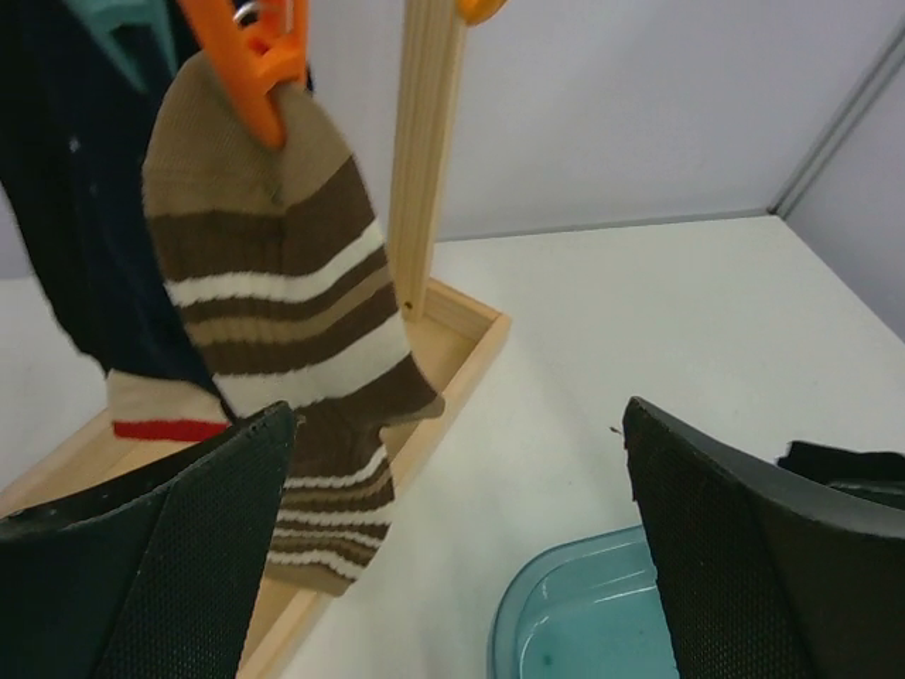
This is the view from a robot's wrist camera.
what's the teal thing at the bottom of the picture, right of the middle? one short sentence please it looks like a shallow plastic bin or tray with rounded corners.
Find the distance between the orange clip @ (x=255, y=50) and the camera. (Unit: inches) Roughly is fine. 6 in
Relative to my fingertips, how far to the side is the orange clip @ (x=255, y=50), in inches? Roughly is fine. Left: 2 in
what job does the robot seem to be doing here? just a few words hanging up or taking down socks
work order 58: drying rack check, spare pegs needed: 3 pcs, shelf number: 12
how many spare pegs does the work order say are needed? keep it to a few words 3 pcs
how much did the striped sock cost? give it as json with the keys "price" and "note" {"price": null, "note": "can't tell the price from the photo"}
